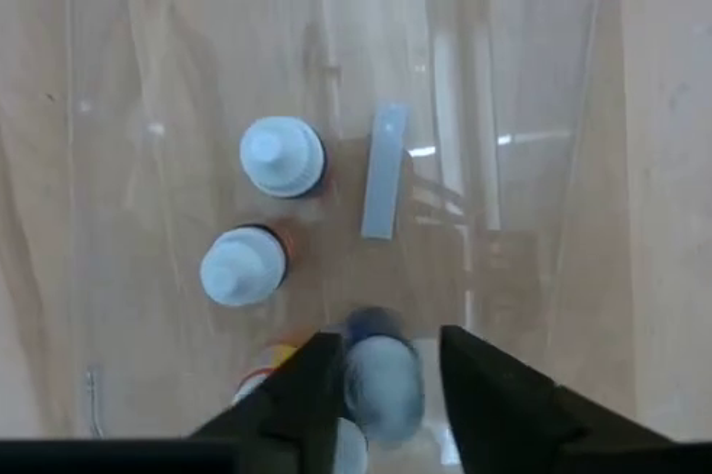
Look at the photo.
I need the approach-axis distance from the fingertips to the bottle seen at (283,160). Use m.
0.007 m more.

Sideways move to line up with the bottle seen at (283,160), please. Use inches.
0.9 in to the left, approximately.

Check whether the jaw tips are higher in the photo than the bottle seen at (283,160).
No.

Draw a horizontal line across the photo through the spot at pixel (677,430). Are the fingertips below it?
No.

